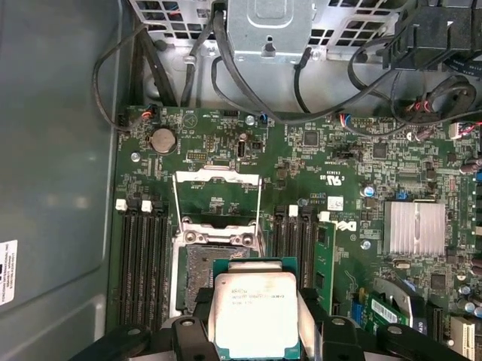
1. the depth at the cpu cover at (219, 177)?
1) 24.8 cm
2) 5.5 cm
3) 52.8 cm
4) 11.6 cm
1) 24.8 cm
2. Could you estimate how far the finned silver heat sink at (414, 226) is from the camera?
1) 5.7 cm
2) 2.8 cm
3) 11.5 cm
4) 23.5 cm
4) 23.5 cm
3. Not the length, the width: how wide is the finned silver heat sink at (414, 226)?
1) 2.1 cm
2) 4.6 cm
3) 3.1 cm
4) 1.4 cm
2) 4.6 cm
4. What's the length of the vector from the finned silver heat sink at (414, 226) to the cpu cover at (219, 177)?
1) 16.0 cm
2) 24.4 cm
1) 16.0 cm
